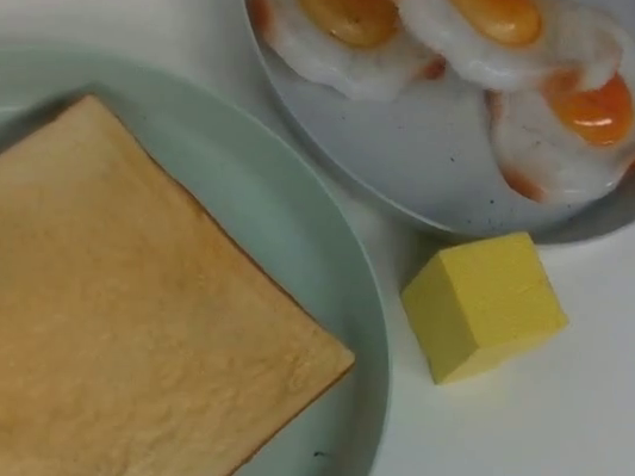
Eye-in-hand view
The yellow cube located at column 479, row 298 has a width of 0.05 meters.
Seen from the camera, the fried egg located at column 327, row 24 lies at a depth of 0.38 meters.
